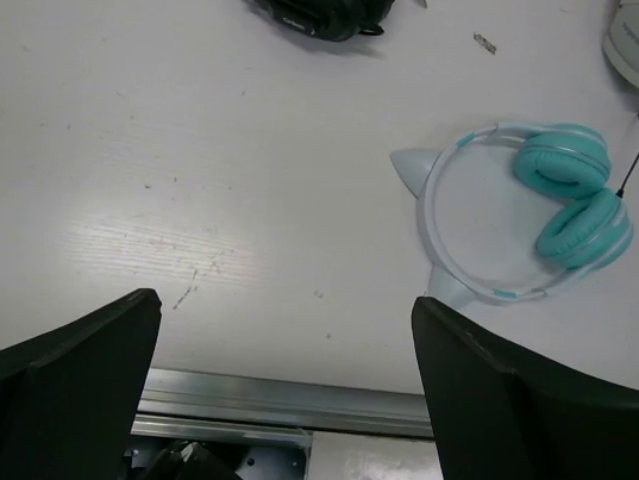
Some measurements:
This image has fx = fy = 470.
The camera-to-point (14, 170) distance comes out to 40.4 cm.
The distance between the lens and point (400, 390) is 45.2 cm.
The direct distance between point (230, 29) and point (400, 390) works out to 39.3 cm.
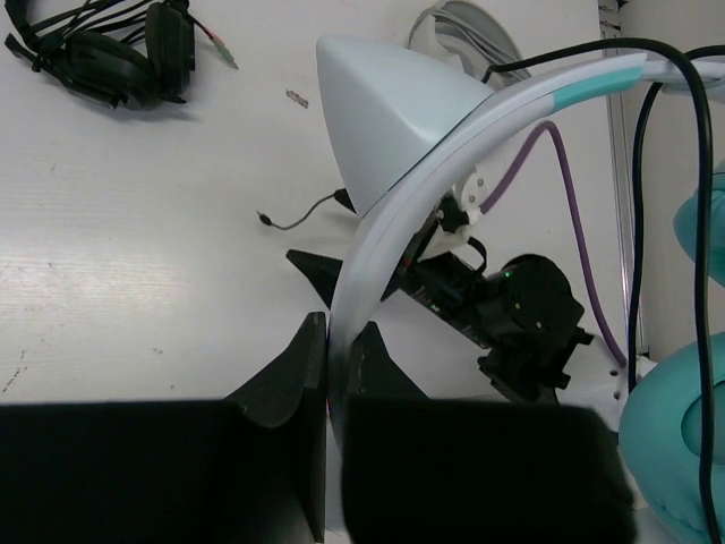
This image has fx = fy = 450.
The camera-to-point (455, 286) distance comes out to 38.9 cm.
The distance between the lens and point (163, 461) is 3.2 cm.
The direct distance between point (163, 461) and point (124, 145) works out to 52.0 cm.
